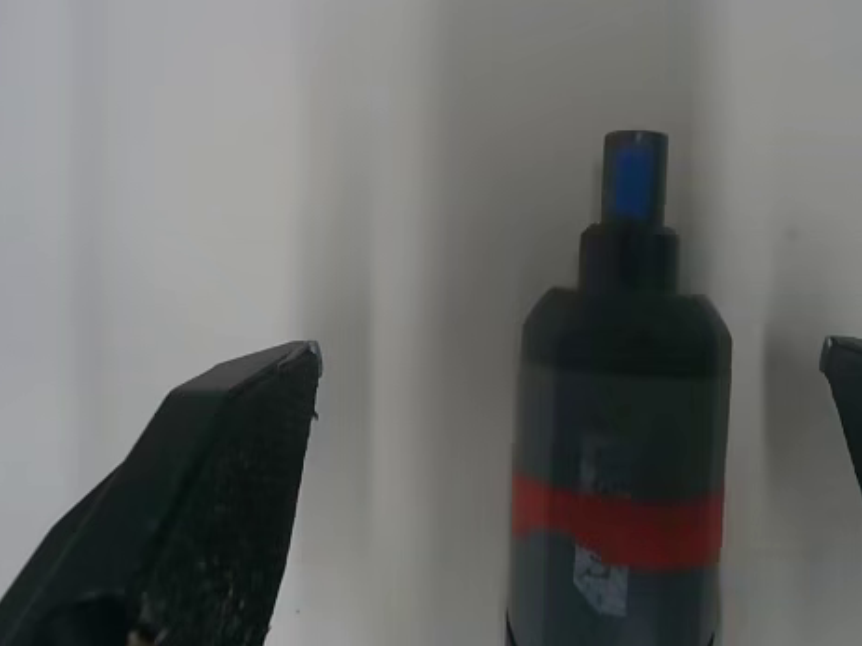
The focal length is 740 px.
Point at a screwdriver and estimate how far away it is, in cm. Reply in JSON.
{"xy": [624, 481], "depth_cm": 9.7}
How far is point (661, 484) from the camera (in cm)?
9.7
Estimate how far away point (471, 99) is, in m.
0.130
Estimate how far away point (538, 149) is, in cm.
12.8
